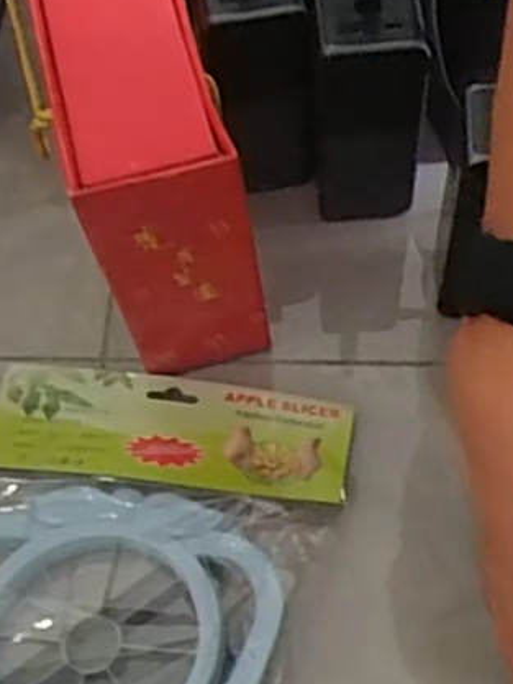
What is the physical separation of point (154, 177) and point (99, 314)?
0.565 ft

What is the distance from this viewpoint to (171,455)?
484 mm

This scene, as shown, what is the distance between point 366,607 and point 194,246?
0.593ft

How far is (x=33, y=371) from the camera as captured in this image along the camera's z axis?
527mm

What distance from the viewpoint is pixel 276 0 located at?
1.545ft

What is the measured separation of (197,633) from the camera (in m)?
0.429

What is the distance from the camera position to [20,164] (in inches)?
23.51

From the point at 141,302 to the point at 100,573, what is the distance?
12.9cm

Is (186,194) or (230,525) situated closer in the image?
(186,194)

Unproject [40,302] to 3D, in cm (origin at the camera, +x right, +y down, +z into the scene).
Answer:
(-12.0, -2.2, 55.8)

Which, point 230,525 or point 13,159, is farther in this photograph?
point 13,159

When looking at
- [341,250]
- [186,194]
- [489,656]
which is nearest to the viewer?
[186,194]

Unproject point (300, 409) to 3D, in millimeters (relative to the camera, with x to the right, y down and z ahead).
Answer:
(23, 34, 496)

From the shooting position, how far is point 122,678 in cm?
42.8

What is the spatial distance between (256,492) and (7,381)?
15.1 cm

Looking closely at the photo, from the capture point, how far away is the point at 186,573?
0.450 meters

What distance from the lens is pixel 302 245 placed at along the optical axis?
566 mm

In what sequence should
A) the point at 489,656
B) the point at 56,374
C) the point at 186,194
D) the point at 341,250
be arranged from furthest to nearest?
the point at 341,250 → the point at 56,374 → the point at 489,656 → the point at 186,194

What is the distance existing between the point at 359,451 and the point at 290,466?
0.117 ft

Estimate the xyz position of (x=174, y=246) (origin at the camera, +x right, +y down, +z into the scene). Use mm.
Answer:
(-35, -41, 427)

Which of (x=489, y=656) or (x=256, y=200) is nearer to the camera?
(x=489, y=656)

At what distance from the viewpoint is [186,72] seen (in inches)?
17.61

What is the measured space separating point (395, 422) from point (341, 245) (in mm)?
125
